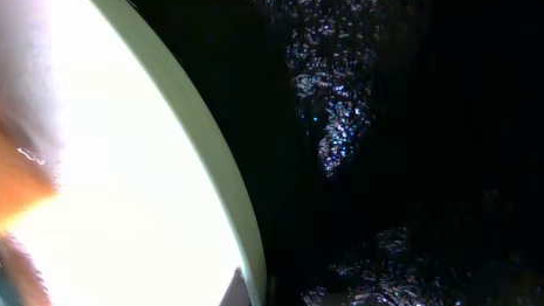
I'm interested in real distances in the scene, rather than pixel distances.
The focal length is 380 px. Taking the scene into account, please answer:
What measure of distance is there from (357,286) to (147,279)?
0.063 meters

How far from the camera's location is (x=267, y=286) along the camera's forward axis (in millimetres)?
87

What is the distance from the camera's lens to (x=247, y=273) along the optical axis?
84mm

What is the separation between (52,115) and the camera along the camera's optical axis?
0.335ft

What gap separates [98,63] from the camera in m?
0.091

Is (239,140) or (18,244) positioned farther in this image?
(18,244)

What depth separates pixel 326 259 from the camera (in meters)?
0.087

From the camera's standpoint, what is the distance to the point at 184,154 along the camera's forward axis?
9.2cm

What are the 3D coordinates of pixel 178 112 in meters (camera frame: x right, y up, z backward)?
(-0.020, 0.009, -0.081)

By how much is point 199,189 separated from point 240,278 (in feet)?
0.079

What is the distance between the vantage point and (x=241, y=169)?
90 mm

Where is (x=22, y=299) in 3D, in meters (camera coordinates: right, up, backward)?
(-0.097, -0.057, -0.141)

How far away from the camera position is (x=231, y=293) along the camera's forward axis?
0.252 feet

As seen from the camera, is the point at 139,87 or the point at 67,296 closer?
the point at 139,87

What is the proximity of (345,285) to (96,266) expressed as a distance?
81 millimetres

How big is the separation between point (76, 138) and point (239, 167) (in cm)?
4.8

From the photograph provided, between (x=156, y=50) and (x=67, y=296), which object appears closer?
(x=156, y=50)

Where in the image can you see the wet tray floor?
(446,124)
